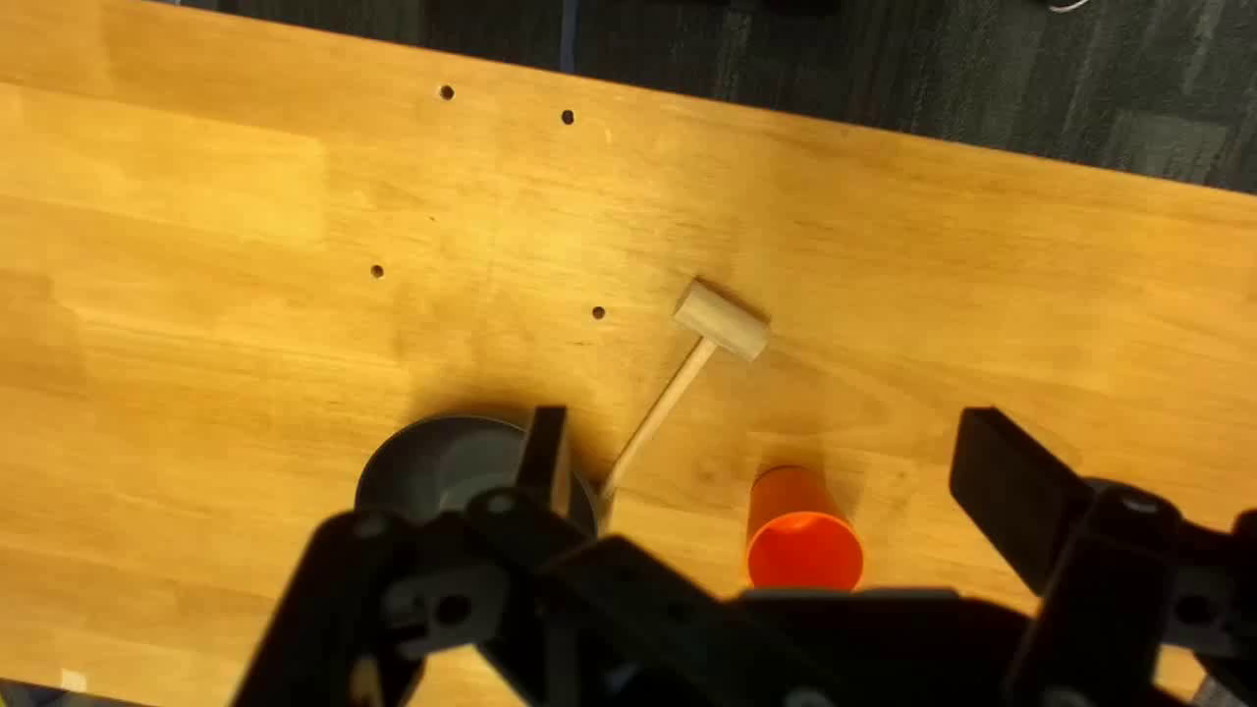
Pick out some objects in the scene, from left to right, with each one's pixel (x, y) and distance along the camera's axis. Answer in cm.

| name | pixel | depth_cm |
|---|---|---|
| black bowl | [429, 467] | 54.4 |
| wooden mallet | [721, 322] | 47.3 |
| orange cup | [797, 536] | 54.2 |

